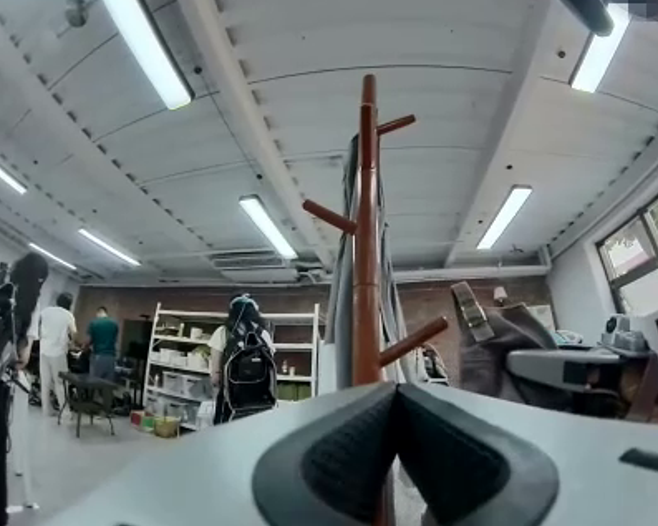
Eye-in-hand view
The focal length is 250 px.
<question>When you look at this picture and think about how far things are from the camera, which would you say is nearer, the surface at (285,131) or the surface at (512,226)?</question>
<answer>the surface at (285,131)</answer>
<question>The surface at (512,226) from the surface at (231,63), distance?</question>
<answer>3.58 metres</answer>
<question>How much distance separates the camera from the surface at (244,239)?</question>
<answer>3.77 metres</answer>
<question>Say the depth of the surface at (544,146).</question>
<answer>1.61 metres</answer>
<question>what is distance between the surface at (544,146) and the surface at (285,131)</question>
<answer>2.32 metres</answer>
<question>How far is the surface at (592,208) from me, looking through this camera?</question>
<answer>2.06 metres</answer>
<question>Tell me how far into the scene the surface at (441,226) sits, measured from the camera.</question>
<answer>3.03 metres</answer>
